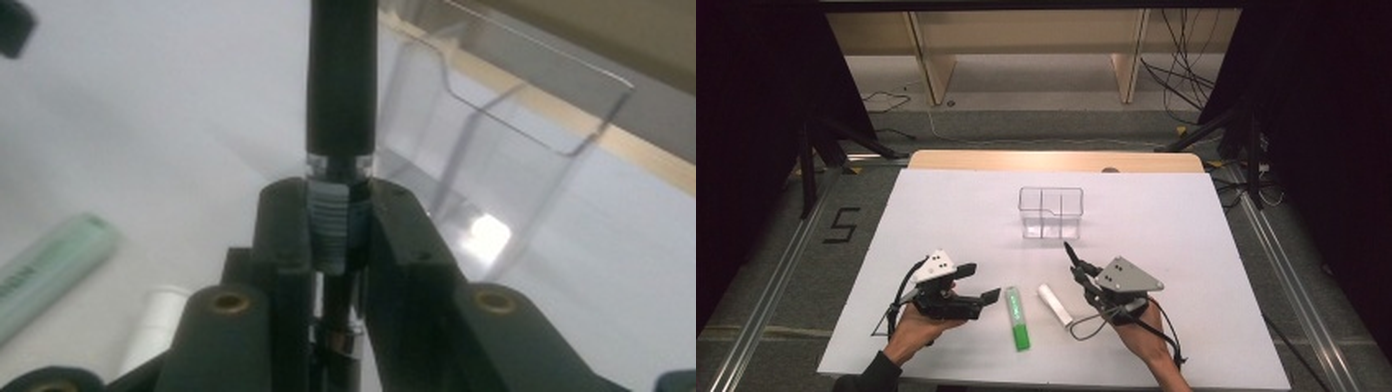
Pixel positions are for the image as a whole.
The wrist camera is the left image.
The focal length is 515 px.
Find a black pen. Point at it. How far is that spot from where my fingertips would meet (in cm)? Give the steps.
Where the fingertips would meet: pixel (328, 214), depth ≈ 11.2 cm
Black pen: pixel (345, 52), depth ≈ 8.5 cm
Forward = object depth − fingertip depth = 8.5 − 11.2 = -2.7 cm
Right of the fingertips ≈ 0.1 cm
Down from the fingertips ≈ -2.8 cm
Straight-line distance = √(forward² + right² + down²) = √((-2.7)² + 0.1² + (-2.8)²) = 3.9 cm
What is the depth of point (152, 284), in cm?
22.8
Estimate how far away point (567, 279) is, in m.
0.270
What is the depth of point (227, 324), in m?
0.062
